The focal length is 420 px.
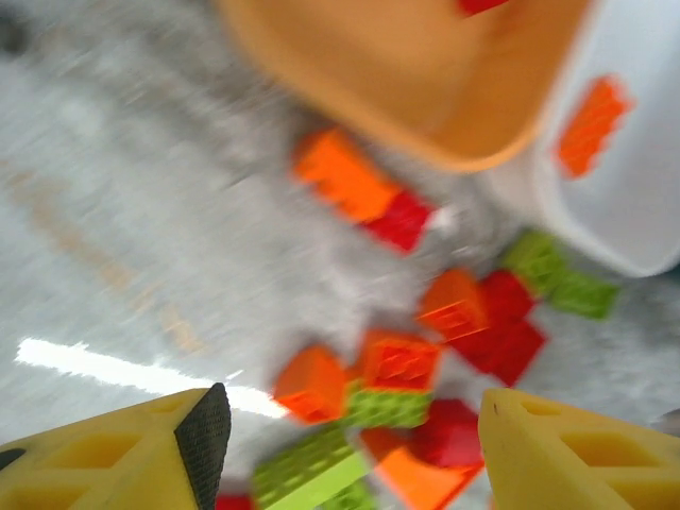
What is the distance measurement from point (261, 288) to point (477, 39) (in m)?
0.189

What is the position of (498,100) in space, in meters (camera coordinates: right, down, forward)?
(0.080, -0.081, 0.216)

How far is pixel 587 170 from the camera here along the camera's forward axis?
29.1 cm

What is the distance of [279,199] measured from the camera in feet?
0.726

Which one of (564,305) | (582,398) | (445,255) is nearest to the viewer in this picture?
(445,255)

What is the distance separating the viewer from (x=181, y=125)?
195 mm

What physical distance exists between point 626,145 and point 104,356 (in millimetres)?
370

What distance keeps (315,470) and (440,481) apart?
0.093 metres

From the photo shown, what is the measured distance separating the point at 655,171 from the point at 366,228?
0.224m

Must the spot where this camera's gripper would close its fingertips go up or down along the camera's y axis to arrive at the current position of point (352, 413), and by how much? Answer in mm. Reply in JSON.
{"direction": "down", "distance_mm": 63}

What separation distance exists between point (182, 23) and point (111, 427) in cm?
18.0

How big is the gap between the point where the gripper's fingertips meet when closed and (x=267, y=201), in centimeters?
14.7

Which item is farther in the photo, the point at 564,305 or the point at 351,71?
the point at 564,305

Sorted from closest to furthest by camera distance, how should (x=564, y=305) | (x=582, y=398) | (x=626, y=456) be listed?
(x=626, y=456)
(x=564, y=305)
(x=582, y=398)

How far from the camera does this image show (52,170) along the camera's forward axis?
0.588 ft

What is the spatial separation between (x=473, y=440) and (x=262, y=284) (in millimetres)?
176

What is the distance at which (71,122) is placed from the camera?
17.8 centimetres

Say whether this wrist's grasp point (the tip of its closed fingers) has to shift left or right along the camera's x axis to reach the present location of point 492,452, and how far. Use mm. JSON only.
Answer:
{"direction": "right", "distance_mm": 29}

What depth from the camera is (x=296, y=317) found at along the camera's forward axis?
0.790 feet

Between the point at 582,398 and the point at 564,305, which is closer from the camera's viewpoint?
the point at 564,305

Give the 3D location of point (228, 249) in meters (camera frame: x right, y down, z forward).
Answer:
(-0.060, -0.003, 0.217)

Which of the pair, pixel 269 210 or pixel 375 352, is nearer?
pixel 269 210

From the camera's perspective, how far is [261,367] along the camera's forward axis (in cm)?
23.9

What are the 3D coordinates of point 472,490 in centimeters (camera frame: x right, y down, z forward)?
(10.4, 19.1, 33.6)

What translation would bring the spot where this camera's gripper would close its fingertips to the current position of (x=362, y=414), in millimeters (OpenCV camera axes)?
(10, 65, 168)

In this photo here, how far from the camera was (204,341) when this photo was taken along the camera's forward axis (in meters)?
0.223

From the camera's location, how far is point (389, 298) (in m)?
0.263
